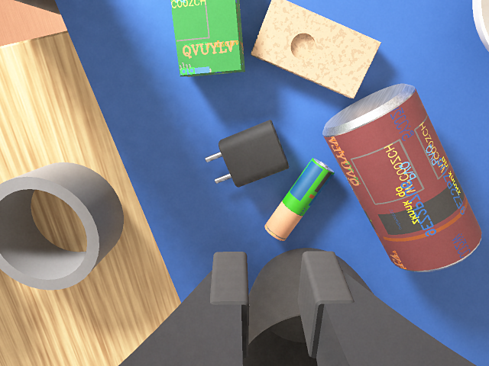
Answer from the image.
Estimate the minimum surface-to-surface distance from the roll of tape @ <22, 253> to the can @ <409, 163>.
18 cm
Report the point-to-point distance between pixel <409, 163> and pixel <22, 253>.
31 cm
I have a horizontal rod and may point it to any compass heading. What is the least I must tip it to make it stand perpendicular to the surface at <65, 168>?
0°
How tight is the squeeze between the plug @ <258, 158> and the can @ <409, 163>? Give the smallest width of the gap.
3 cm
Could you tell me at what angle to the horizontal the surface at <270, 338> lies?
78°
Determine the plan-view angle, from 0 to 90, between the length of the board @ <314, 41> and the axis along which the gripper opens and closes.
22°
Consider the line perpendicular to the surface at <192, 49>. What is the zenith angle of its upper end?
0°
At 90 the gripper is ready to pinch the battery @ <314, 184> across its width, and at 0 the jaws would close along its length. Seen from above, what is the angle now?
58°
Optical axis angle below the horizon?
73°
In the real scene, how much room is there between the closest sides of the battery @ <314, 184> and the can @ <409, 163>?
1 cm
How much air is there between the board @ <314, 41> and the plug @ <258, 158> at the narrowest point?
4 cm
